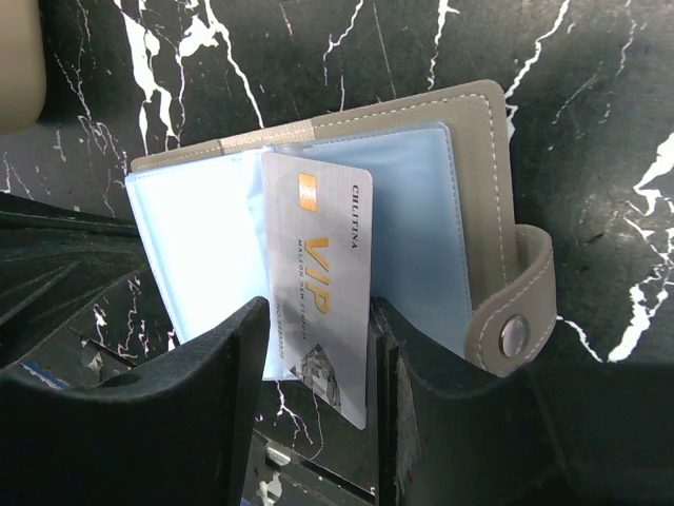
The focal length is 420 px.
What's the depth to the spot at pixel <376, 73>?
About 12.5cm.

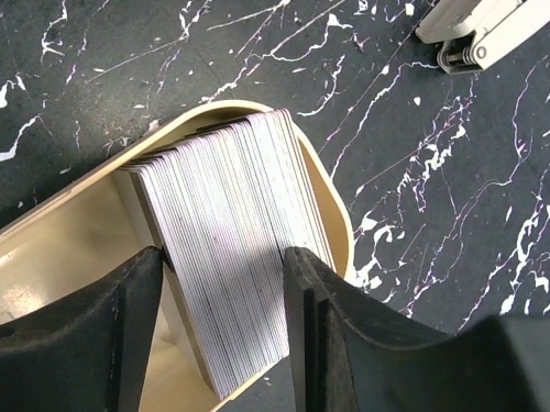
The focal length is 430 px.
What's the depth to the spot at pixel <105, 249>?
About 17.8cm.

